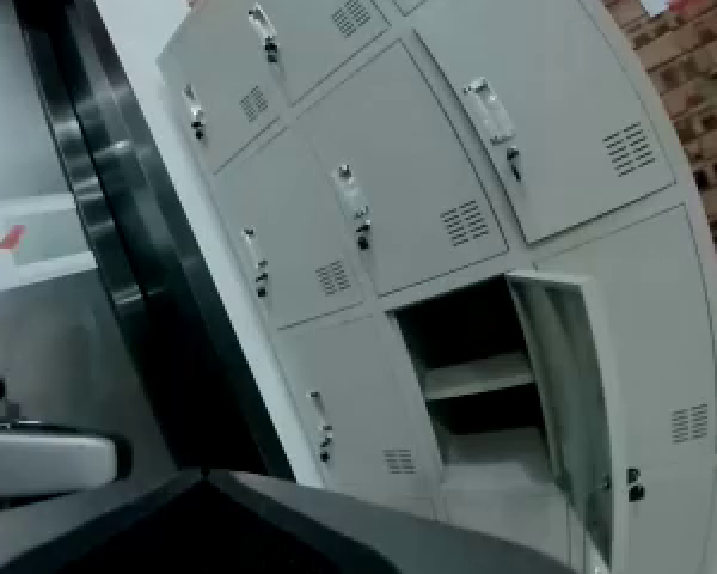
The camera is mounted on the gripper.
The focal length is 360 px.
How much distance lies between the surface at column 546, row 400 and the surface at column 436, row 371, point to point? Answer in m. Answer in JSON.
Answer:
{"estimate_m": 0.276}
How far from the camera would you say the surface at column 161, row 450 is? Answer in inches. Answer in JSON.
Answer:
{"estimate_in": 30.9}
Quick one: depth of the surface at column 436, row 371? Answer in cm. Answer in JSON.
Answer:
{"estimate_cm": 89.6}
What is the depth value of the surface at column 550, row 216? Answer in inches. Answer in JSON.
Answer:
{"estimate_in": 23.8}
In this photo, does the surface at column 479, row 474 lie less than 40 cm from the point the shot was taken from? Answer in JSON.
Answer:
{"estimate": false}
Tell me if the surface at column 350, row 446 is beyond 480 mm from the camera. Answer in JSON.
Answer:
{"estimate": true}
